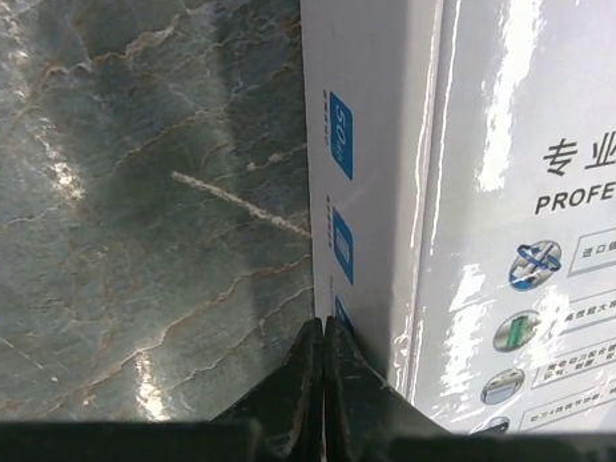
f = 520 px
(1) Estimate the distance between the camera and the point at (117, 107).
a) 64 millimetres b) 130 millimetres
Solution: b
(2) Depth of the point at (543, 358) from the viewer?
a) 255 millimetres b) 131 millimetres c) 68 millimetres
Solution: b
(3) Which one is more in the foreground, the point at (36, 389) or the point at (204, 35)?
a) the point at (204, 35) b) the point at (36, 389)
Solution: a
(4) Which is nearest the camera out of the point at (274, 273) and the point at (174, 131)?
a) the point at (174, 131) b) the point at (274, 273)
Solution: a
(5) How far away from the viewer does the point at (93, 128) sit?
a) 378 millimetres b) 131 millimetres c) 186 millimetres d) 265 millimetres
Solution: b
